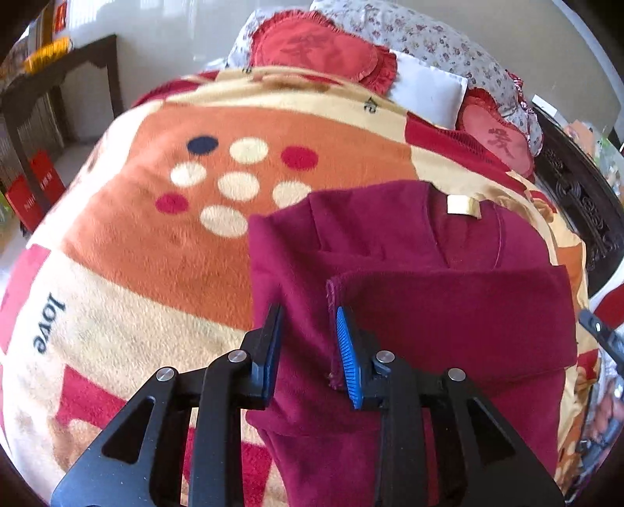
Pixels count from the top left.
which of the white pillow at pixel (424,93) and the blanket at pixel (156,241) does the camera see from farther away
The white pillow.

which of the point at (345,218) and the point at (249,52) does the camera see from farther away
The point at (249,52).

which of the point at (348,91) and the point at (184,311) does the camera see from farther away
The point at (348,91).

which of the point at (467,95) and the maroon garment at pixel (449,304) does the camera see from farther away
The point at (467,95).

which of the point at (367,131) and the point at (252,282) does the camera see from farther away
The point at (367,131).

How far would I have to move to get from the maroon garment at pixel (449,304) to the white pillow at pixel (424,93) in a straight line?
26.3 inches.

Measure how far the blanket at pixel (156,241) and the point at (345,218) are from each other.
6.2 inches.

